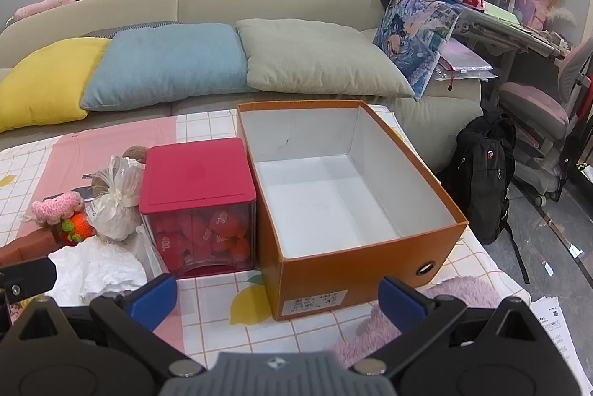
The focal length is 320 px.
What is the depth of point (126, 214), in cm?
36.9
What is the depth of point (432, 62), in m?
0.830
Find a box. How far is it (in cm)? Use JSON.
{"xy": [198, 191], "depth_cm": 31.9}
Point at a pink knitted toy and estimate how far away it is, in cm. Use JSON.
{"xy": [47, 212], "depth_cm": 33.6}
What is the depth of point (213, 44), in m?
0.758
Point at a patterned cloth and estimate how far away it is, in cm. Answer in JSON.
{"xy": [417, 27], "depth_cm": 81.5}
